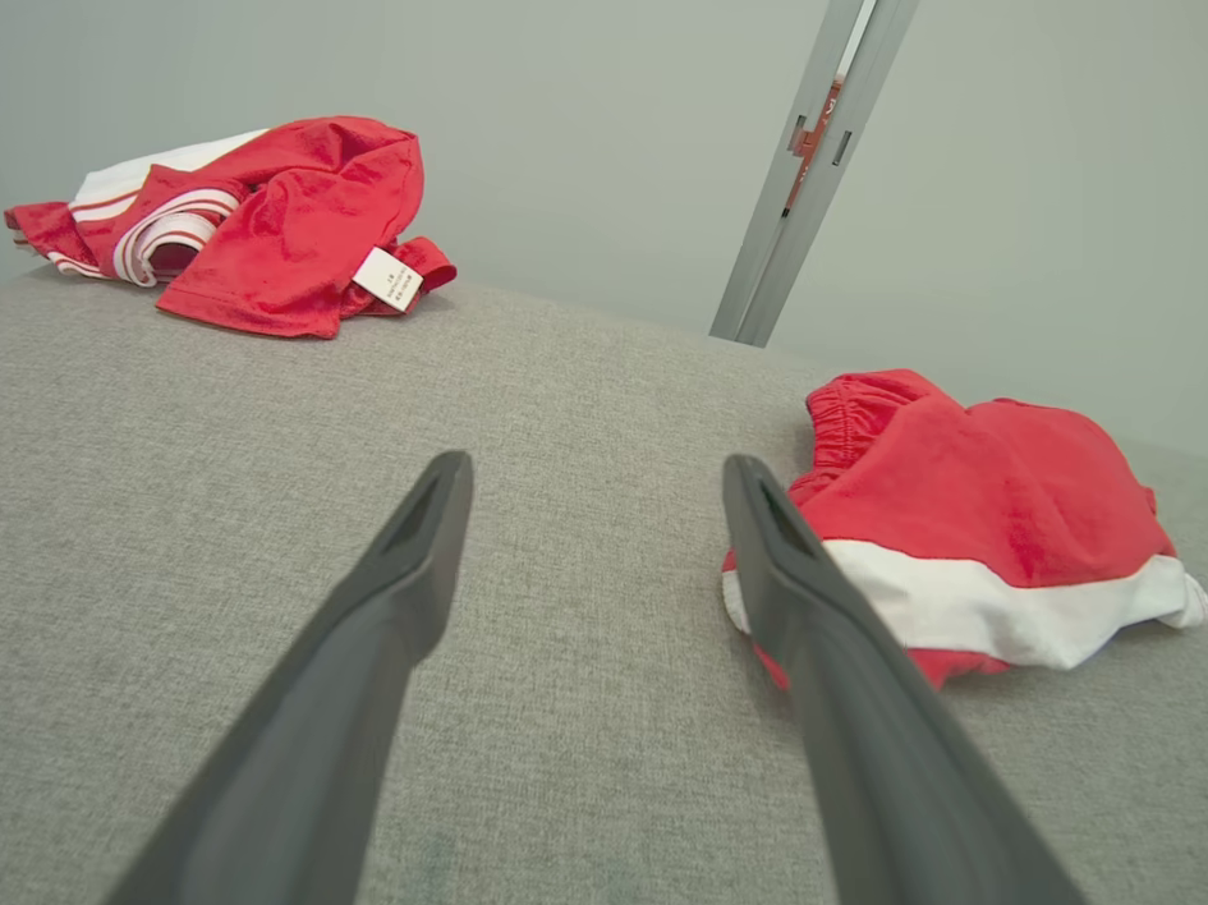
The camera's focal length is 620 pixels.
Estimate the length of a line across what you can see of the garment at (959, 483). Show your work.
Actual span ≈ 15.9 cm
Opposite edges: (874, 373), (1091, 653)
Apparent span = sqrt((1091 - 874)^2 + (653 - 373)^2) = 354 px
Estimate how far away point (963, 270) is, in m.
0.71
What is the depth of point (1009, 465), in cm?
24.9
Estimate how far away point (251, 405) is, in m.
0.27
